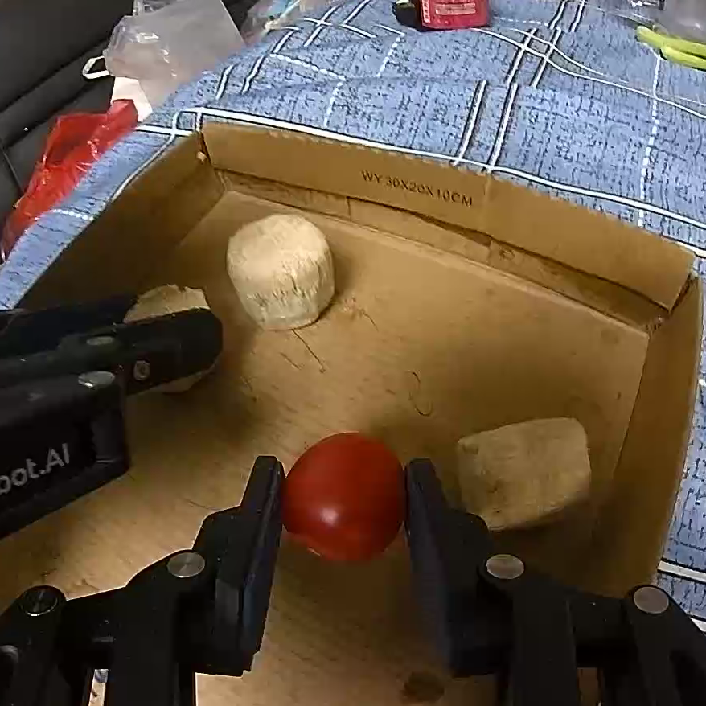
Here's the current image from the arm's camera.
Input: Which direction in the image, down or up, should the red tomato at pixel (344, 496) be moved toward the rounder pale fruit at pixel (280, 271)?
Output: up
Input: Judging by the photo, is the rounder pale fruit at pixel (280, 271) more to the left or more to the right than the squarish pale fruit at pixel (525, 472)?
Output: left
Input: Is the squarish pale fruit at pixel (525, 472) to the right of the red tomato at pixel (344, 496) or to the left of it, in the image?
Output: right
Input: Is the rounder pale fruit at pixel (280, 271) too wide to go between the gripper's fingers at their full opening of 47mm? (yes/no)
Output: no
